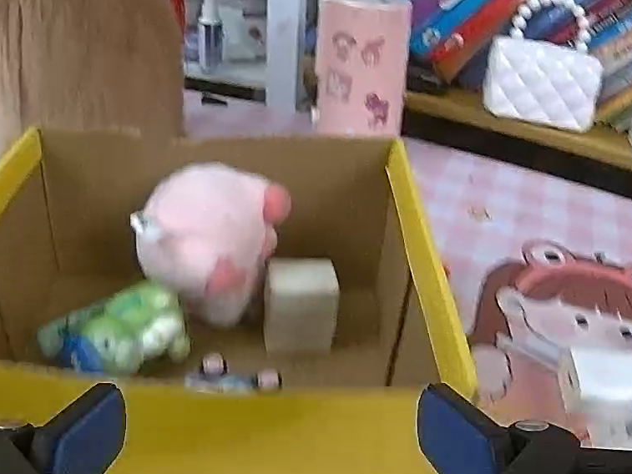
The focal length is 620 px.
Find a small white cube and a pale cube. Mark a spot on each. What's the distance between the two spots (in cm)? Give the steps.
Small white cube: pixel (609, 389), depth ≈ 32.3 cm
Pale cube: pixel (301, 305), depth ≈ 35.7 cm
Difference in the image plane ≈ 19.0 cm
Depth difference = 35.7 - 32.3 = 3.4 cm
Distance = sqrt(difference in the image plane^2 + depth difference^2) = sqrt(19.0^2 + 3.4^2) = 19.3 cm
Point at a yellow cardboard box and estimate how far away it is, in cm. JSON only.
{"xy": [206, 459], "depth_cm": 22.2}
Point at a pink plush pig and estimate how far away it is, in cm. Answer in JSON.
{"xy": [206, 242], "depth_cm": 32.5}
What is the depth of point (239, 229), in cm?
33.7
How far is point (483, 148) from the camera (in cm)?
70.3
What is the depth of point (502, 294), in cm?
43.9
